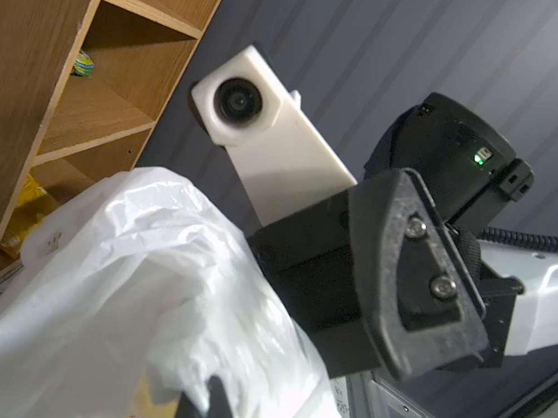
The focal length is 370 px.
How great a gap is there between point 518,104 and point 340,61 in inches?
9.81

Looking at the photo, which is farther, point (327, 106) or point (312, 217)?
point (327, 106)

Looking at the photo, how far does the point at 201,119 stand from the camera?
0.545 ft

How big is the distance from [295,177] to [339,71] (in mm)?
468

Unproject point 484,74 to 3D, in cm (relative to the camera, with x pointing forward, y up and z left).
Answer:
(59.1, 18.1, -27.9)

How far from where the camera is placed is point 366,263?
5.14 inches

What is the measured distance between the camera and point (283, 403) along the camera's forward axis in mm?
108

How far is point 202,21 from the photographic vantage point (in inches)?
21.05

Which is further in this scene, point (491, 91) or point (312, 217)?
point (491, 91)

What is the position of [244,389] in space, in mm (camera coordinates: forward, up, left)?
(102, -44, 10)

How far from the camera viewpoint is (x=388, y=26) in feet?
1.888

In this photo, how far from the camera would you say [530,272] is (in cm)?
26.2

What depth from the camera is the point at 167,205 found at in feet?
0.459

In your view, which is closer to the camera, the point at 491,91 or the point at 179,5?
the point at 179,5

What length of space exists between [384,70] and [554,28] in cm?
20.7

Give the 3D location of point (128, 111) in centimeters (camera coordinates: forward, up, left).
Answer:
(53.6, 14.2, 23.4)

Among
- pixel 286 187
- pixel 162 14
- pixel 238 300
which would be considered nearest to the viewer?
pixel 238 300

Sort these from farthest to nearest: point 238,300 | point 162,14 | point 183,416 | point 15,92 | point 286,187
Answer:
point 162,14, point 15,92, point 286,187, point 238,300, point 183,416

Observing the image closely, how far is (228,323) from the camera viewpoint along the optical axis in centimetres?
10.8

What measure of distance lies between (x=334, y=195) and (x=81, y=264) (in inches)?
4.12

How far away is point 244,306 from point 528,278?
0.210m

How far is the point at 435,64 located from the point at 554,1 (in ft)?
0.481

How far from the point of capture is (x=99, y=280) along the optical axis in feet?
0.372
